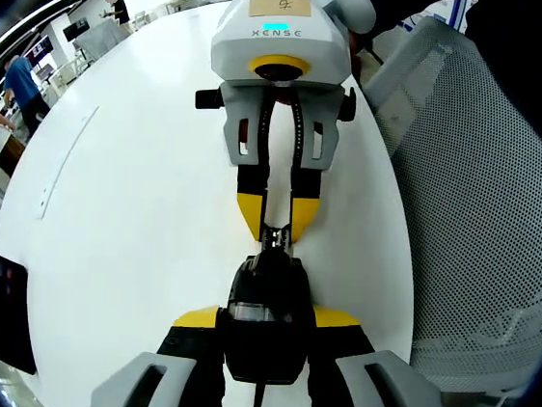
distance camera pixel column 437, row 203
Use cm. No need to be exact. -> 17 centimetres.
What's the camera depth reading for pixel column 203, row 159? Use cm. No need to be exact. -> 23 centimetres.
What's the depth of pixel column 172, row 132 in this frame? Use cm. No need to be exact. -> 26 centimetres.
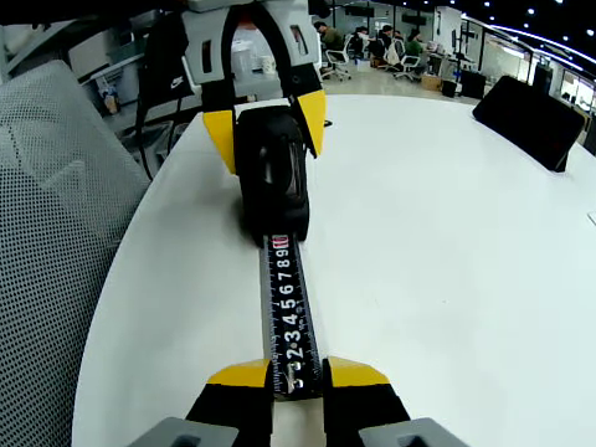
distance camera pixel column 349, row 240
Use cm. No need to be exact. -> 19 centimetres.
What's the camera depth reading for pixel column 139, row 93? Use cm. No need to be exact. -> 86 centimetres.
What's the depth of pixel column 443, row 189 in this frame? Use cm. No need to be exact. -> 24 centimetres.
